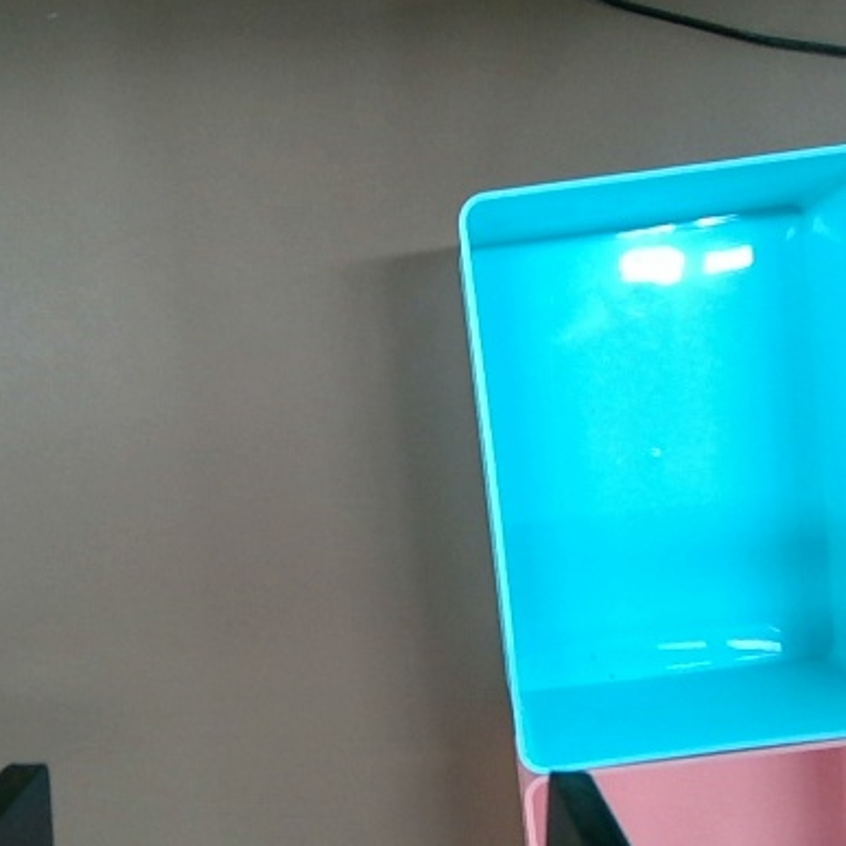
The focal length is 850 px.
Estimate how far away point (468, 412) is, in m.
0.549
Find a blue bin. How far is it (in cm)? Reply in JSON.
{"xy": [698, 337], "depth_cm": 54.1}
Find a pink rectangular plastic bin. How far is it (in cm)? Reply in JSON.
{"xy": [820, 833], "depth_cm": 56.2}
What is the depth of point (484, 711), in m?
0.569
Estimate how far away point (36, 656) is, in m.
0.571
